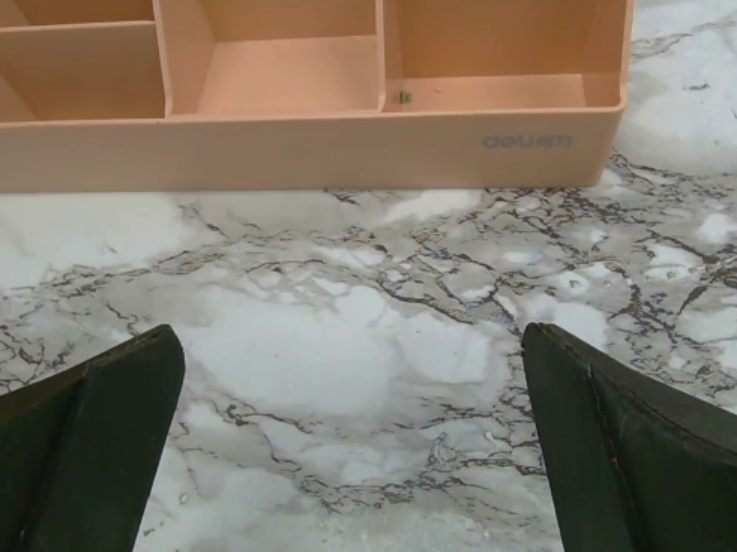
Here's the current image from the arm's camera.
At what distance from the camera does the spot at (122, 189) appear (mm)?
Answer: 255 millimeters
I want to know how far the spot at (389, 285) is from the camera. Report lengths in mm.
Answer: 217 millimeters
Is the spot at (111, 332) nearer to the camera than the spot at (527, 479), or the other way round?
Answer: the spot at (527, 479)
If you measured from the camera, would the spot at (303, 363) or the spot at (497, 39) be closer?
Answer: the spot at (303, 363)
Can you tell how far the spot at (586, 33) is from the camera (mm)?
Answer: 232 millimeters
Tell me how far it is between the spot at (303, 363) and the spot at (527, 479). Report lengths in mm.
Answer: 83 millimeters
